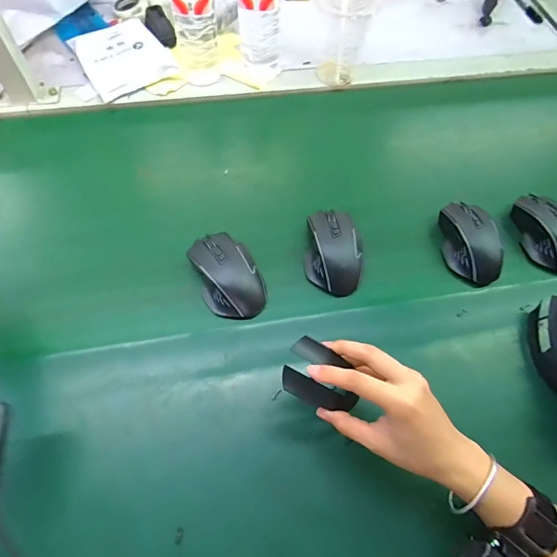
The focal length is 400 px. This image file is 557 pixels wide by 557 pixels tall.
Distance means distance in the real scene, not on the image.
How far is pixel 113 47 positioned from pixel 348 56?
1.267ft

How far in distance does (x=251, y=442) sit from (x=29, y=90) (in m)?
0.607

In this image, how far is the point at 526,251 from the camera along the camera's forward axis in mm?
544

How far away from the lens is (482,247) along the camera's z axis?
51.7 centimetres

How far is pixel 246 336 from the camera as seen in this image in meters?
0.463

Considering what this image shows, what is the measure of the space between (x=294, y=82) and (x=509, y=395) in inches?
22.86

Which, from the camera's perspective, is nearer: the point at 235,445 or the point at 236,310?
the point at 235,445

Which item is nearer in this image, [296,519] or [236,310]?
[296,519]

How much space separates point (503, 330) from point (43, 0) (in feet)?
2.777

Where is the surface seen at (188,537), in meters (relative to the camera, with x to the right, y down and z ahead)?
(-0.083, 0.240, 0.372)

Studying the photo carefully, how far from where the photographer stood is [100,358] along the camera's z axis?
1.493 feet

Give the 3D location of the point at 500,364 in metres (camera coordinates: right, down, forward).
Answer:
(0.260, 0.100, 0.472)

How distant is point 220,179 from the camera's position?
0.871 meters

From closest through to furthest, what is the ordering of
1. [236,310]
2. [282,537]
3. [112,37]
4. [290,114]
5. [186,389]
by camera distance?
[282,537] → [186,389] → [236,310] → [112,37] → [290,114]

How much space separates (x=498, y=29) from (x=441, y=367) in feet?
2.380

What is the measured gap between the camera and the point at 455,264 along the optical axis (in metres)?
0.520

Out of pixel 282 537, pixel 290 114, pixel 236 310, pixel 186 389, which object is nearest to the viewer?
pixel 282 537

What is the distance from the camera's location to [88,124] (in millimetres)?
725

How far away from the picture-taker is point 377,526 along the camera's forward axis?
0.382m

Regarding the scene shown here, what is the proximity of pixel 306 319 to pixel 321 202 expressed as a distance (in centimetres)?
46.2

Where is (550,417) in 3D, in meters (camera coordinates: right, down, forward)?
(0.297, 0.151, 0.439)

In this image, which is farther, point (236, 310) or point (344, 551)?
point (236, 310)

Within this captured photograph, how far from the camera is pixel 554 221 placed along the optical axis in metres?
0.524
